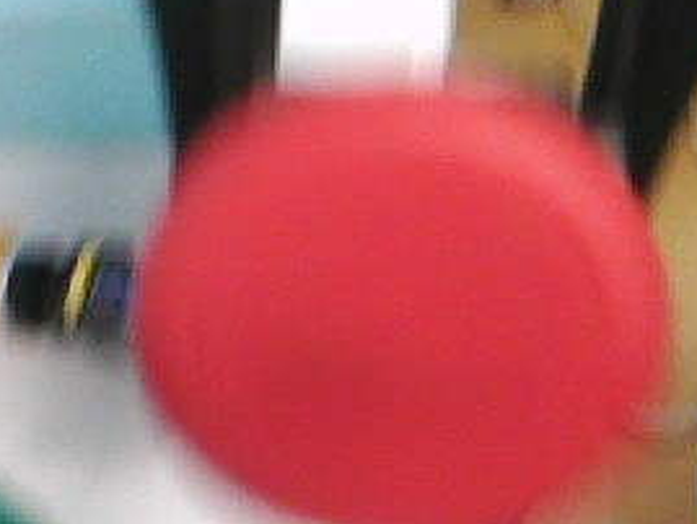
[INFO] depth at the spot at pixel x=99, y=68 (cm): 38.2
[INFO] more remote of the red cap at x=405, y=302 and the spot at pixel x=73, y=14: spot at pixel x=73, y=14
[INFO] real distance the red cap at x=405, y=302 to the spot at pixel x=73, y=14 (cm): 28.6
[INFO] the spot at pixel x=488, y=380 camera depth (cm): 8.6
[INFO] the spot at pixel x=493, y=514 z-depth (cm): 8.9
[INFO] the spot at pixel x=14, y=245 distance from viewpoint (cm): 40.9
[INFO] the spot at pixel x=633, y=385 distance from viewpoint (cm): 8.6
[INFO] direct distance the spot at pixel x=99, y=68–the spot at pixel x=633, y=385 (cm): 31.7
